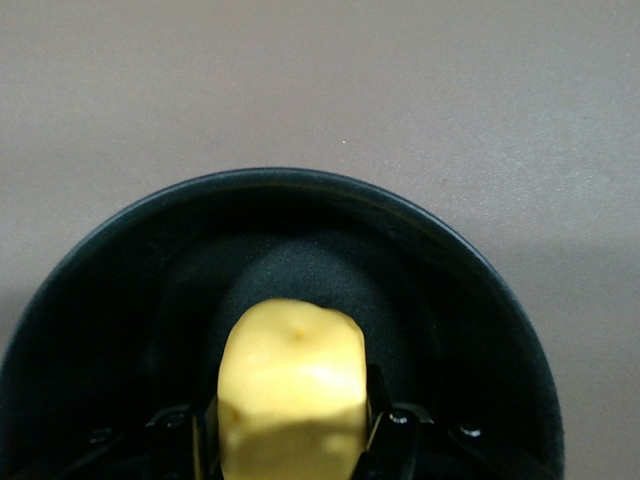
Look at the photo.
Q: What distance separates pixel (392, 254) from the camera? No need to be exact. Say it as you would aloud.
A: one hundred eighty-six millimetres
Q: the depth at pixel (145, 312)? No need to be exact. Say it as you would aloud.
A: one hundred seventy-nine millimetres
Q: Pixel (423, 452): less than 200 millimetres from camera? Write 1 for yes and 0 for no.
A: 1
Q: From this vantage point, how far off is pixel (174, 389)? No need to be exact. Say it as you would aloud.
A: one hundred ninety-one millimetres
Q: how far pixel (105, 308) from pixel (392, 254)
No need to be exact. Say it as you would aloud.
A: one hundred twenty-five millimetres
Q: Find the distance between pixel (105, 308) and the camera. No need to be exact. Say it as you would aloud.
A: one hundred forty-seven millimetres
